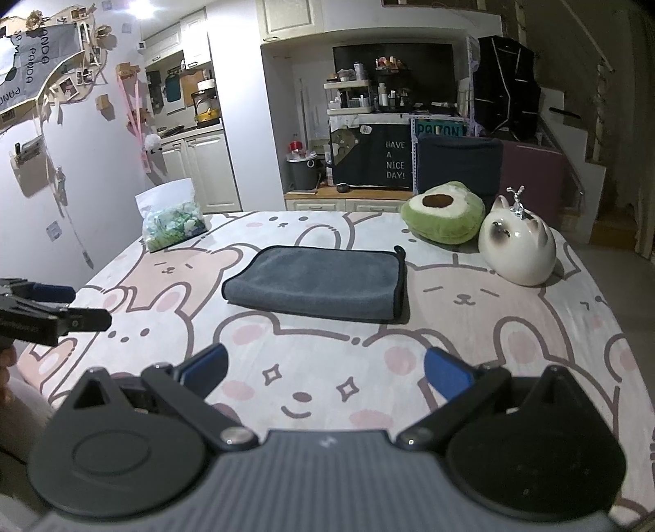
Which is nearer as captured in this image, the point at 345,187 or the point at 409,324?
the point at 409,324

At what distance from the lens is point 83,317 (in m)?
0.176

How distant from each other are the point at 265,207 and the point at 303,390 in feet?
7.631

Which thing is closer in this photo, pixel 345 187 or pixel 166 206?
pixel 166 206

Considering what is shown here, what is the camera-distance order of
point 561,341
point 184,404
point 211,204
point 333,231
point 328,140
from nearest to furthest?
point 184,404
point 561,341
point 333,231
point 328,140
point 211,204

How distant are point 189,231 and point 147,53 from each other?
2.617 m

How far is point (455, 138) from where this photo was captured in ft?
3.617

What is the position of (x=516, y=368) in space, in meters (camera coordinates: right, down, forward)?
(0.248, 0.119, 0.332)

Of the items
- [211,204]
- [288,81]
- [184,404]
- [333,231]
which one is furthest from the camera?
[211,204]

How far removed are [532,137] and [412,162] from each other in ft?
2.954

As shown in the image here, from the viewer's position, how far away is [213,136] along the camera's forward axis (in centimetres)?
222.2

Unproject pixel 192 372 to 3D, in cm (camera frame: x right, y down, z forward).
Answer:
(-4.7, 3.3, 9.6)

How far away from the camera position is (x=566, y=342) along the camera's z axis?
0.344 m

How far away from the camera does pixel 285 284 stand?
519 mm

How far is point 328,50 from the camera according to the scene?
196.5 centimetres

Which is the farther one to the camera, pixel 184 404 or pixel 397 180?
pixel 397 180

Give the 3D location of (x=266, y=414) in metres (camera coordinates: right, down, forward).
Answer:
(-0.072, 0.161, 0.331)

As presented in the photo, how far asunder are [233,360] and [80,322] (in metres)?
0.253

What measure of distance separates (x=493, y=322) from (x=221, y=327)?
0.422 meters

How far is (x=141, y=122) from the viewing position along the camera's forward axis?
0.988 metres

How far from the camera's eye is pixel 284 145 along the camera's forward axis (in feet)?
7.450

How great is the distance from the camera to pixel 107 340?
0.452 metres

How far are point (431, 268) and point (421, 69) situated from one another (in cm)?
213.1
